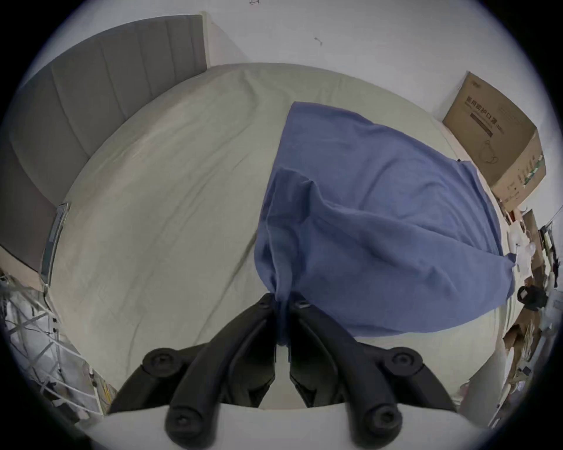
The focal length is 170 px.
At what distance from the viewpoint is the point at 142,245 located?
0.13m

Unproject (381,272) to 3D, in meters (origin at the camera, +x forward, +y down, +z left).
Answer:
(0.151, 0.049, -0.104)

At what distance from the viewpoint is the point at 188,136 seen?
0.684 feet

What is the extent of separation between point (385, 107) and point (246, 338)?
62.0 cm

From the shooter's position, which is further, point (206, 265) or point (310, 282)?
point (310, 282)

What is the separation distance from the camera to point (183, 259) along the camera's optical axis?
0.416ft

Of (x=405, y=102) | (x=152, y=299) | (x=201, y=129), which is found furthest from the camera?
(x=405, y=102)

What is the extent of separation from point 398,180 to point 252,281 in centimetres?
23.3

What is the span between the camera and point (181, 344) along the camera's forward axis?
0.09 metres

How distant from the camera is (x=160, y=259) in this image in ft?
0.41

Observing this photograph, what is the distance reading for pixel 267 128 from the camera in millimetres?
224

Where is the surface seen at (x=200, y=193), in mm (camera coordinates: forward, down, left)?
(159, -33, 85)

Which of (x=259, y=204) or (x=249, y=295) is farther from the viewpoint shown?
(x=259, y=204)

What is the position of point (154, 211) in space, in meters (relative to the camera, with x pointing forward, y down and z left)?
(0.145, -0.015, 0.136)

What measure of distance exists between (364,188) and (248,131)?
0.18 meters

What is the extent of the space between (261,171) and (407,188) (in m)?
0.20

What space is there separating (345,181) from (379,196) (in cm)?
4.8

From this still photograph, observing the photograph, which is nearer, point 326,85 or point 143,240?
point 143,240

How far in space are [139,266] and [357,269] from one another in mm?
215

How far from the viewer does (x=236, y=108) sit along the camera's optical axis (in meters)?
0.26

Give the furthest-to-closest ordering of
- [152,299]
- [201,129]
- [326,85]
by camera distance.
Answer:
[326,85] > [201,129] > [152,299]

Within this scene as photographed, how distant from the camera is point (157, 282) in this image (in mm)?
114

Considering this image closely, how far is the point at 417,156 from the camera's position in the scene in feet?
0.74
